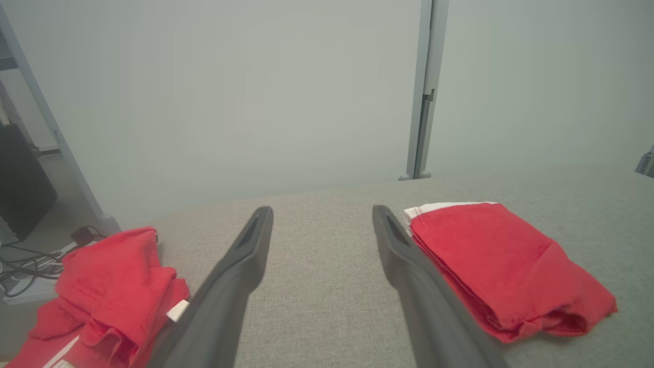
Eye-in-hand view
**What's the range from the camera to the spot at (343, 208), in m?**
About 0.440 metres

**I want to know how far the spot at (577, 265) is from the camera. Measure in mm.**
About 258 millimetres

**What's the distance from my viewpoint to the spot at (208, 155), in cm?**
About 72.0 centimetres

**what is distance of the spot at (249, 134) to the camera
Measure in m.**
About 0.710 metres

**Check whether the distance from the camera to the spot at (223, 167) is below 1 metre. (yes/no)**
Yes

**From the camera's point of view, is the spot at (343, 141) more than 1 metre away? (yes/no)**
No

